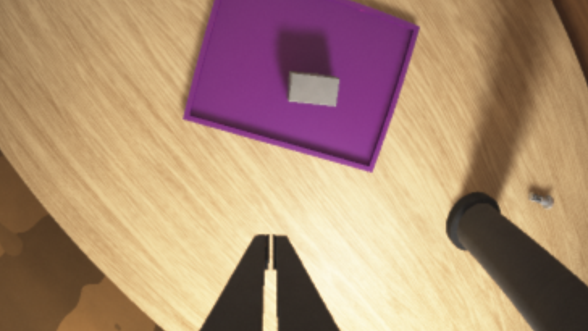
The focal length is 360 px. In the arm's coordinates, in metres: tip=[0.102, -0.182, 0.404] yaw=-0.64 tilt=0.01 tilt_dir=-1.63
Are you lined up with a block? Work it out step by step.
Block: pixel (312, 87)
Going straight down, the gripper lands at: (270, 113)
Error right in the image ≈ 0.046 m
Error up in the image ≈ 0.035 m
Image right, in the arm's axes = (cos(yaw), sin(yaw)) = (cos(-0.64), sin(-0.64)) = (0.802, -0.597)
Image up, in the arm's axes = (-sin(yaw), cos(yaw)) = (0.597, 0.802)
Move = error right * image right + error up * image up = 0.046 * (0.802, -0.597) + 0.035 * (0.597, 0.802) = (0.058, 0.001) m
Target = tip + move = (0.102, -0.182) + (0.058, 0.001) = (0.160, -0.181) m
Length of the move = sqrt(0.058^2 + 0.001^2) = 0.058 m
Lined up (within 0.02 m)? 0.058 >= 0.02, so no
